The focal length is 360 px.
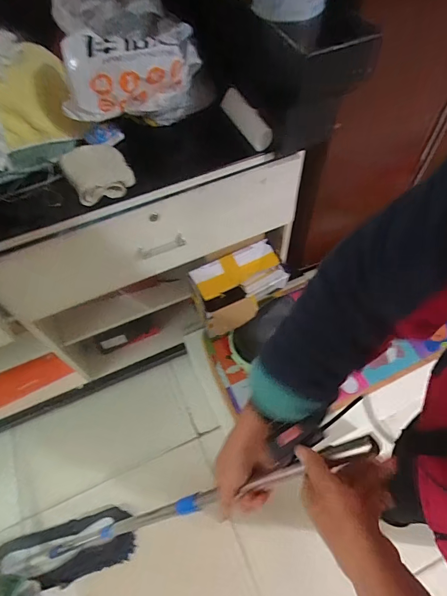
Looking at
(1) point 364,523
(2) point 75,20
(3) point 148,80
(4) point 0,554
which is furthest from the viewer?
(4) point 0,554

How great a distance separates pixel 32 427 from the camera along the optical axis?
1.213m

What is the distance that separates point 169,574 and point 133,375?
608mm

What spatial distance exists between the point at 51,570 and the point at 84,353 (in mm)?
625

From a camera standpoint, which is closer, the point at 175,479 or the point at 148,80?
the point at 148,80

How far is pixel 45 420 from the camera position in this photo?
4.003ft

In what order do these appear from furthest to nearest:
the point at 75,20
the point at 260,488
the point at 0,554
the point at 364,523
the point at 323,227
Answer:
the point at 323,227 > the point at 0,554 > the point at 75,20 > the point at 260,488 > the point at 364,523

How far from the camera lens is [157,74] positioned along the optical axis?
2.060 feet

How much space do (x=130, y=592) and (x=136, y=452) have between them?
1.235 ft

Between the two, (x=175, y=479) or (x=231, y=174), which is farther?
(x=175, y=479)

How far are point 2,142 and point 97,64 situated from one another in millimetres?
250

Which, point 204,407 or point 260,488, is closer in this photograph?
point 260,488

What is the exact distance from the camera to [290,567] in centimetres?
103.6

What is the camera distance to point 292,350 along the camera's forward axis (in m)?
0.413

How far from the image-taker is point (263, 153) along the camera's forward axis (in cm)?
74.6

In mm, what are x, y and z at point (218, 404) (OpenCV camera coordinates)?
(-19, 372, 1253)

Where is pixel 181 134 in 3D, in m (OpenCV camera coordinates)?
(-0.097, -0.378, 0.831)

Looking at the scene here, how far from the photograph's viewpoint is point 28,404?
3.993 ft

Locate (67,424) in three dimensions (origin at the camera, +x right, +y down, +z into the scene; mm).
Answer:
(-536, 432, 1231)

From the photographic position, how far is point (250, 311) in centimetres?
95.6

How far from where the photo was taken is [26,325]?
0.898 m

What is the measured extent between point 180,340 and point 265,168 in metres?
0.692

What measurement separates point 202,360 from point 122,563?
63.8 cm
